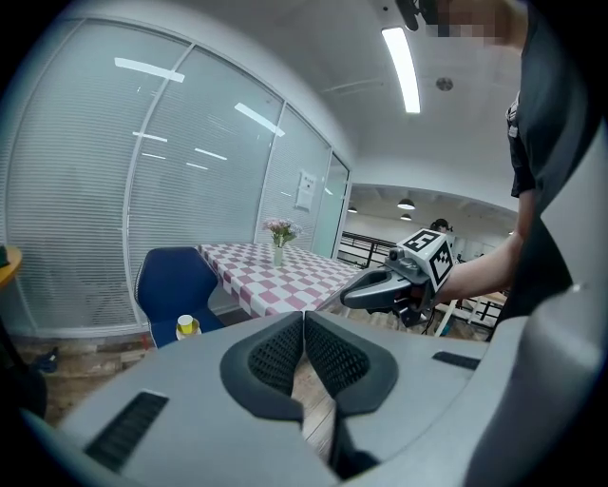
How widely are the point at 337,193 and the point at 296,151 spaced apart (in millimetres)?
1367

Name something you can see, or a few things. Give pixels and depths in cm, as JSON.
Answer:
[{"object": "cup", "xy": [187, 326], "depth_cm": 54.6}]

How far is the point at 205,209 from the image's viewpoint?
104.6 centimetres

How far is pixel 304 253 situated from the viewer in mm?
1515

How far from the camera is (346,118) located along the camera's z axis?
2311 millimetres

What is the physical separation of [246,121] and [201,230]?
1100 mm

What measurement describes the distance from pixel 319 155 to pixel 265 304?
7.204 ft

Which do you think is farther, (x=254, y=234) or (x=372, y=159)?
(x=372, y=159)

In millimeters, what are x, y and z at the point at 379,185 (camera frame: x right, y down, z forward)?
(1577, -1149, 2721)

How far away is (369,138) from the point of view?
2774 millimetres

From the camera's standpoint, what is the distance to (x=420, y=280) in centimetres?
17.5

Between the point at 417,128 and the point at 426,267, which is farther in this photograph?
the point at 417,128

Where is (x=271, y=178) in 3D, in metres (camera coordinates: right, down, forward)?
(-0.368, -0.679, 1.475)

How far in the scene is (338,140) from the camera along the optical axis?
2.248 metres

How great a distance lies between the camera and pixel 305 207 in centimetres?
202.7

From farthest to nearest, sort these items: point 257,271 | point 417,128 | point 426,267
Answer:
1. point 417,128
2. point 257,271
3. point 426,267

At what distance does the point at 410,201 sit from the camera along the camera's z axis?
11.551 ft

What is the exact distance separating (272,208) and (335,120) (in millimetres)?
2055
